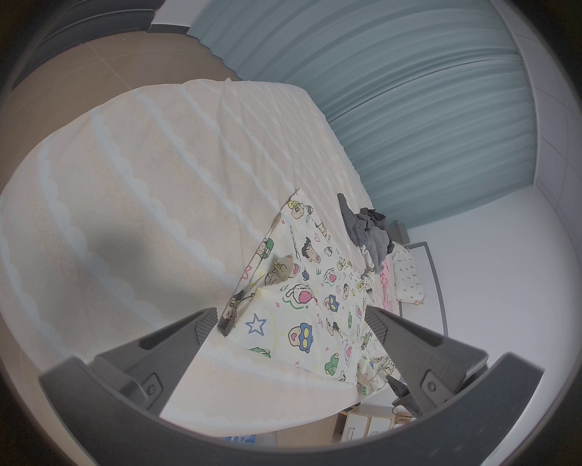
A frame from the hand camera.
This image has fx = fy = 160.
Pixel x=355, y=335 sits 36.1cm from the camera.
When pixel x=413, y=285 and pixel x=194, y=257 are compared by camera distance, the farther is pixel x=413, y=285.
Of pixel x=250, y=244 and pixel x=395, y=130, the one sitting further away is pixel x=395, y=130.
The depth of pixel x=240, y=166 is 23.5cm.
Taking depth into account, pixel x=395, y=130 and pixel x=355, y=335 are 156.8cm apart.
